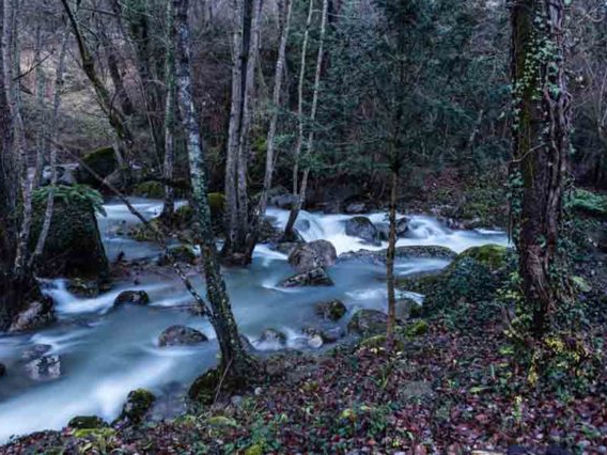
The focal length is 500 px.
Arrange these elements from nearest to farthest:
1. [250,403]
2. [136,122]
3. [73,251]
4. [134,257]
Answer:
[250,403], [73,251], [134,257], [136,122]

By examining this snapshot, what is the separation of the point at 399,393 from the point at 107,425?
13.9ft

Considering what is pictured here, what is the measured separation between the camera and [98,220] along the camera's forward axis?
56.3 feet

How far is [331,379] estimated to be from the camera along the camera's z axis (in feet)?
23.5

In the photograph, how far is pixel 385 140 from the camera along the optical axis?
7311 millimetres

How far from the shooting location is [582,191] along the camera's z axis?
14349 millimetres

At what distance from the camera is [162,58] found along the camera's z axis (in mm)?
18581

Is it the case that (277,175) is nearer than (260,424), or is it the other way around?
(260,424)

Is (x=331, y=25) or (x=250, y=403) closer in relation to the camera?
(x=250, y=403)

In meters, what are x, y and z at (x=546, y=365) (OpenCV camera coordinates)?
(2.69, 1.53, 5.49)

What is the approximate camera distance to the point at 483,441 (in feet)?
15.0

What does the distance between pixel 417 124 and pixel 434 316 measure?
3807mm

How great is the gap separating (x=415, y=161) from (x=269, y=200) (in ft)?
42.3

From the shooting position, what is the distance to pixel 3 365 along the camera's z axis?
8.53m

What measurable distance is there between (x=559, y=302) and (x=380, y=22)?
4422 millimetres

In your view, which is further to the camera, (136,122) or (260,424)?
(136,122)

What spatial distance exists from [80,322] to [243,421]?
6239mm

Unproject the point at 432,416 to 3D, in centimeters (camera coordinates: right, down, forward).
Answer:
(134, 197, 518)

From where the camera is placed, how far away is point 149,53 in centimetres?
1786

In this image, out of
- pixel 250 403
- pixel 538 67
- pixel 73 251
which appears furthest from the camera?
pixel 73 251

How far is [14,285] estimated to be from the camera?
393 inches

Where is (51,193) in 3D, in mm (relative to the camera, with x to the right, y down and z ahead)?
(-5220, -698, 10245)

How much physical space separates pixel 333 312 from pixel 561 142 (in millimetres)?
6739
